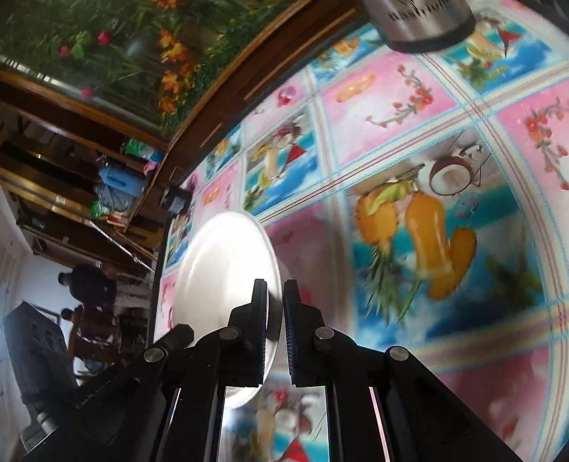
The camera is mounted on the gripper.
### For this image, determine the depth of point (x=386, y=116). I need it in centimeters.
Maybe 18.2 cm.

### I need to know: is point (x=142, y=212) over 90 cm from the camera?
Yes

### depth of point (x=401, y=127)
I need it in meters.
Roughly 0.167 m.

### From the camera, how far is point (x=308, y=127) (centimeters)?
About 25.8 cm.

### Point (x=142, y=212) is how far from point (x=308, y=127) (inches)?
My estimate is 64.1 in.

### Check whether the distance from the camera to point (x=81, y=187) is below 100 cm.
No

